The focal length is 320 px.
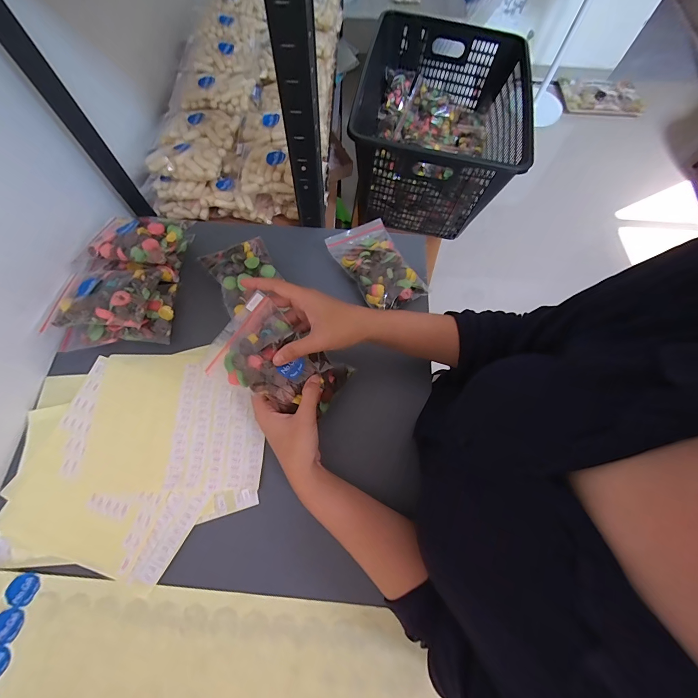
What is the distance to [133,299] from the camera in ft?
1.244

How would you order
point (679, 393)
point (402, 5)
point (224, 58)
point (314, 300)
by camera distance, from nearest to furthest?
point (679, 393)
point (314, 300)
point (224, 58)
point (402, 5)

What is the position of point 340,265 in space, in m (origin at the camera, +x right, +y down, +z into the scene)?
(-0.013, -0.121, 0.460)

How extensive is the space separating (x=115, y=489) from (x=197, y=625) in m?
0.167

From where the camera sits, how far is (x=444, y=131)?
3.487 feet

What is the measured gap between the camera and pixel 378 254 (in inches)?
17.99

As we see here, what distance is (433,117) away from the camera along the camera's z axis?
1075mm

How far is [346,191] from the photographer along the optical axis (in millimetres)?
1408

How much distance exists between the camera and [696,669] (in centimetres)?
12.4

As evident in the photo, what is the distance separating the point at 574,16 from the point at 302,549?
2960 mm

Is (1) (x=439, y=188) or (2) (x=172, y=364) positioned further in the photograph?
(1) (x=439, y=188)

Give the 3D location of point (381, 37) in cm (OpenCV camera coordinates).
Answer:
(10.0, -96.2, 98.3)

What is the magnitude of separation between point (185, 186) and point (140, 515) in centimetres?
45.6

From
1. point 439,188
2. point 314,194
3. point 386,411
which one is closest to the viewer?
point 386,411

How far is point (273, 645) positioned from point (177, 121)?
726mm

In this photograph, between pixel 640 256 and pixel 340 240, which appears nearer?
pixel 340 240

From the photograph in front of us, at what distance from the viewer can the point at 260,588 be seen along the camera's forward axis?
336 mm

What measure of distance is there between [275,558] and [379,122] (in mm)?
1261

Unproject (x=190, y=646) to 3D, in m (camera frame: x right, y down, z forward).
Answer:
(-0.157, 0.295, 0.315)

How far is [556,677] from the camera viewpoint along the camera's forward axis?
15.7cm

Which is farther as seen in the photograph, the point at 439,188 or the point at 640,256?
the point at 640,256

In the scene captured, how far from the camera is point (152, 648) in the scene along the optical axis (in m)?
0.315

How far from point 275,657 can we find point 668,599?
33.8 centimetres
